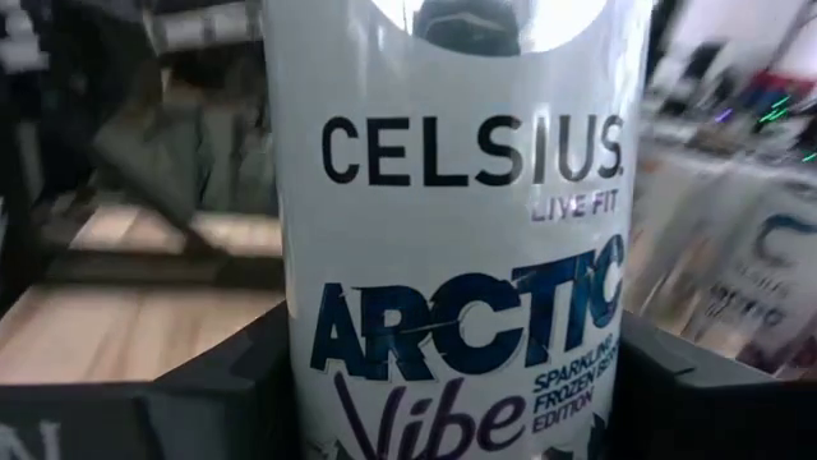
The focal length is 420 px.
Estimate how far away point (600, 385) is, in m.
0.065
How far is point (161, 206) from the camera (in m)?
0.460
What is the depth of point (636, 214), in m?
0.319
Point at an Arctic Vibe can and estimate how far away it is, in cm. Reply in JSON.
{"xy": [455, 102], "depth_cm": 5.3}
